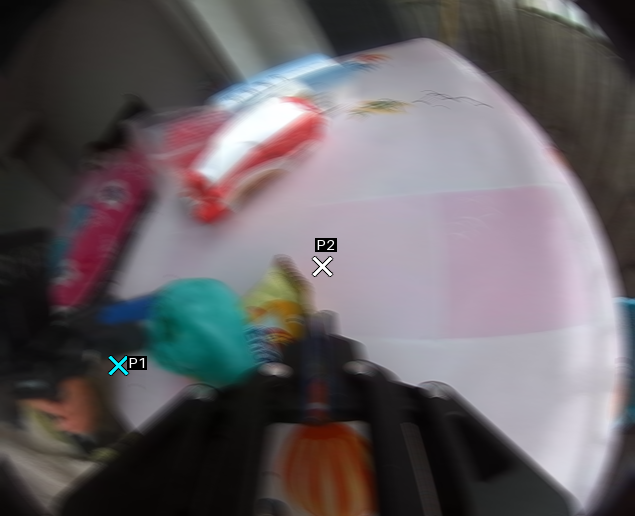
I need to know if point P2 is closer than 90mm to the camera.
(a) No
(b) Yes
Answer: (a) No
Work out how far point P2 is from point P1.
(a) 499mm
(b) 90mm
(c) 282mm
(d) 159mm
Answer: (c) 282mm
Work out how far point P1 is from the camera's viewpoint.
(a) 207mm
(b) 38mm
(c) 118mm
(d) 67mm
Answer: (a) 207mm
